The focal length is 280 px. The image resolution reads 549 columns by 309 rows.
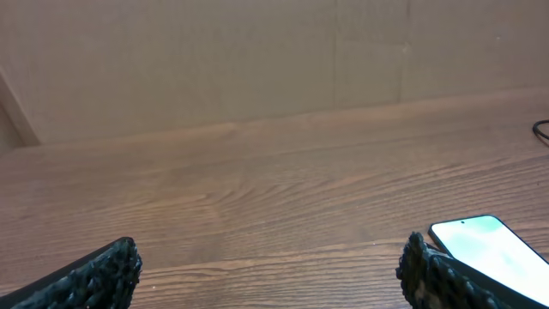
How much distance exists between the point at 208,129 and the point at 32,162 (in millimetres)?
355

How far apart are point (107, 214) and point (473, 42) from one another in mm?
731

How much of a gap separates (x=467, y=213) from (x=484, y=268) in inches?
3.30

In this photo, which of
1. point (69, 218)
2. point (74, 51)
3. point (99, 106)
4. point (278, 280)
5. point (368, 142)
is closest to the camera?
point (278, 280)

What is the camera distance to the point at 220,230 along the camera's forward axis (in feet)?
1.113

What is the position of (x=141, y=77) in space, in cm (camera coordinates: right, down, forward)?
(-26.5, -15.4, 55.0)

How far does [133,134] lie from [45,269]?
1.136 ft

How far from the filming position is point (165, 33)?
0.515 m

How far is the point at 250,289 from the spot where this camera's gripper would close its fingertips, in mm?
198

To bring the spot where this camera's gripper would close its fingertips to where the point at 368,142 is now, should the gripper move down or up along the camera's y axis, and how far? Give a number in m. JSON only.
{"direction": "up", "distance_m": 0.056}

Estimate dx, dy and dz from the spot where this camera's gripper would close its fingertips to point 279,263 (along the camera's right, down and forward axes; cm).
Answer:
(0.5, 7.9, 19.4)

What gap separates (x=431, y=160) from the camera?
417mm

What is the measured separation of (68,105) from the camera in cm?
56.8

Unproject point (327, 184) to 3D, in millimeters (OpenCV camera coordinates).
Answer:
(73, 41, 394)

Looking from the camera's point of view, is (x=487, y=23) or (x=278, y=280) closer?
(x=278, y=280)

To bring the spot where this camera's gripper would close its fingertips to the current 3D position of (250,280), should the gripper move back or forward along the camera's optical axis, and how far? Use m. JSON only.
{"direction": "forward", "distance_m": 0.180}

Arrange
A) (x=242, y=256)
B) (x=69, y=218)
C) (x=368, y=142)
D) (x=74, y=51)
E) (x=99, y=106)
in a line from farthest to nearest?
1. (x=99, y=106)
2. (x=74, y=51)
3. (x=368, y=142)
4. (x=69, y=218)
5. (x=242, y=256)

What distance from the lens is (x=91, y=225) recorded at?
37.1 centimetres

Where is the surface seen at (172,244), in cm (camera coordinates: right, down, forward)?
(-12.1, 10.5, 32.8)

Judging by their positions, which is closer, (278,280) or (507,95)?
(278,280)

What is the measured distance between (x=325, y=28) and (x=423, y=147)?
0.282m

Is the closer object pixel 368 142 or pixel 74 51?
pixel 368 142

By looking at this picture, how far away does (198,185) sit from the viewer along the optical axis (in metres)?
0.425

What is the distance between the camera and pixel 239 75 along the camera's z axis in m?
0.562

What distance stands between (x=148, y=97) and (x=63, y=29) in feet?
0.592

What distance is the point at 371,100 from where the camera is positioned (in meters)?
0.606

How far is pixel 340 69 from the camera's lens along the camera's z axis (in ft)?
1.866
